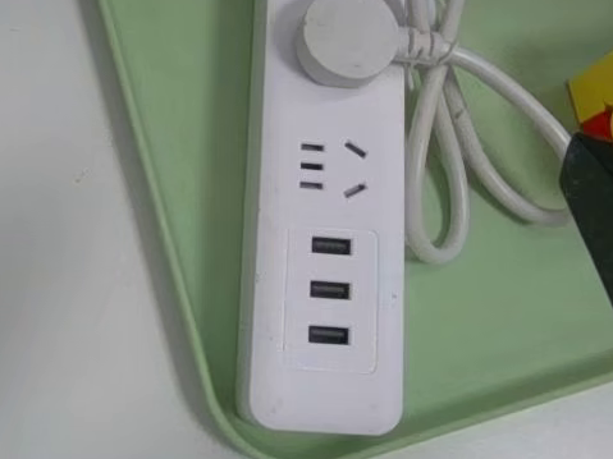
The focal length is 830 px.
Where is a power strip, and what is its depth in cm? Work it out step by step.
Pixel: (323, 310)
Endpoints: (253, 98), (404, 101)
Apparent span = sqrt((404 - 253)^2 + (101 - 98)^2) = 151 px
Real span: about 5.0 cm
Distance from the camera = focal length * real span / apparent span = 830 * 5.0 / 151 = 27.5 cm
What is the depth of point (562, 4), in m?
0.32
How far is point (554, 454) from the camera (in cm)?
28.5
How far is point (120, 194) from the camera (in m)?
0.29
